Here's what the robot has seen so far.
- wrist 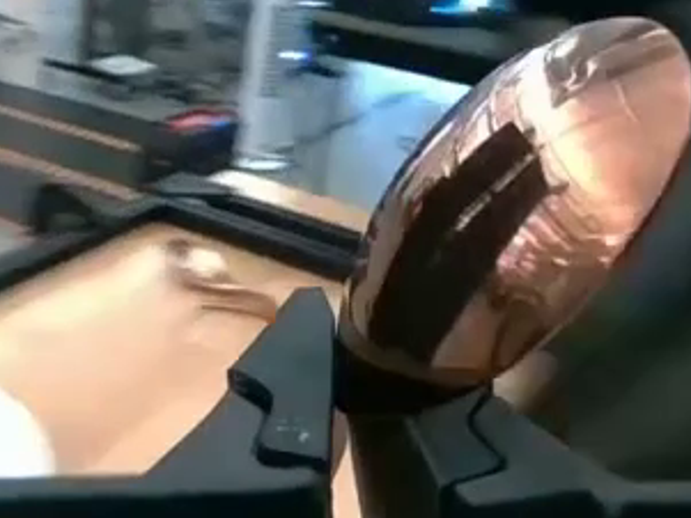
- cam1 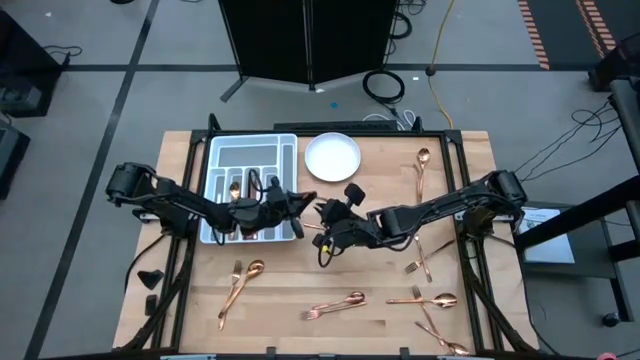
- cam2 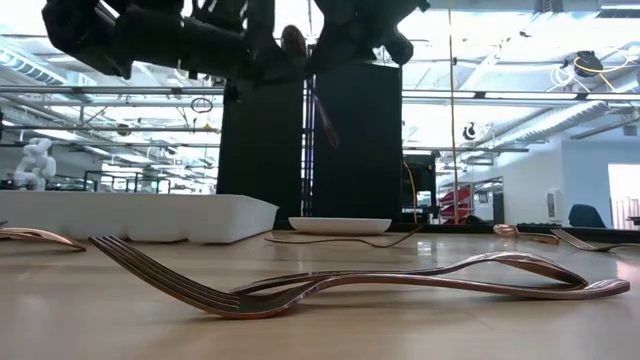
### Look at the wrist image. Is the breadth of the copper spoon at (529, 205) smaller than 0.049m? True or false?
True.

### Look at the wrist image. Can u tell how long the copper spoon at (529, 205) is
close to 0.047m

